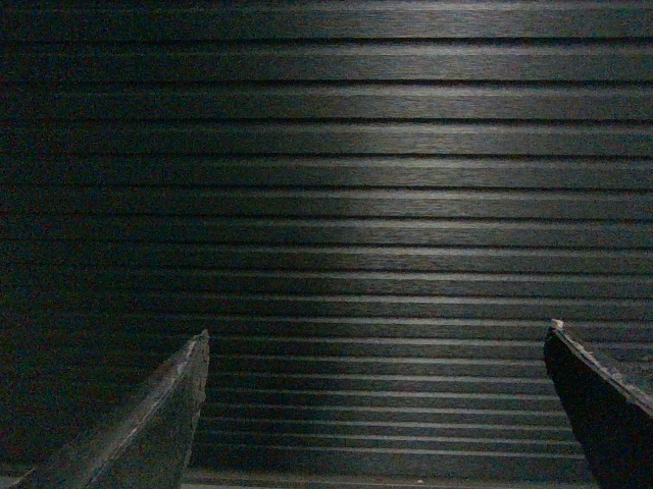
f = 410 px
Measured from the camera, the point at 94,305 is 13 inches away.
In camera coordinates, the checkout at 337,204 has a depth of 11 inches.
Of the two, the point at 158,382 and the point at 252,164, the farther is the point at 252,164.
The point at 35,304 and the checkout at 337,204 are 11 inches apart.
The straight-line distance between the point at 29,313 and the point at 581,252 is 17 inches.
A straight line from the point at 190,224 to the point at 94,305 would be 5 inches long.
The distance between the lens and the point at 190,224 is 12 inches.
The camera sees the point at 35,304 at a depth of 13 inches.
